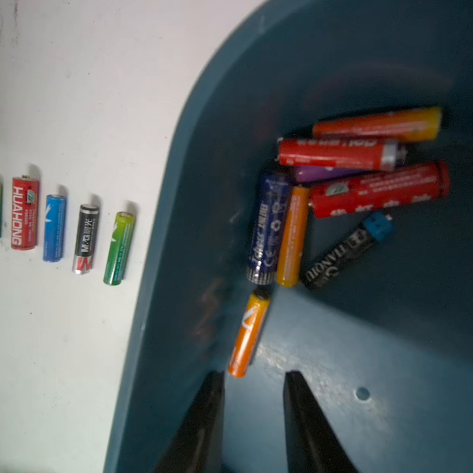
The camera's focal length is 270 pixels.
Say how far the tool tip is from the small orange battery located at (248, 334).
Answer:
0.04 metres.
